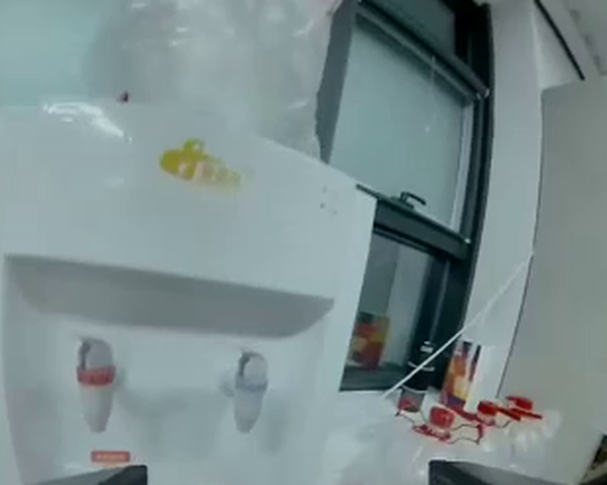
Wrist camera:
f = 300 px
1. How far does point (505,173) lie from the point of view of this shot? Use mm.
1226
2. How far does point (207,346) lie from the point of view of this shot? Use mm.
223
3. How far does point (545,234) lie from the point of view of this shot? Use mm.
1028
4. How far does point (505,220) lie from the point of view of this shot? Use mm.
1176
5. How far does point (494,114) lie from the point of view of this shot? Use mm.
1337
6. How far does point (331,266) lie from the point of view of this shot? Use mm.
238
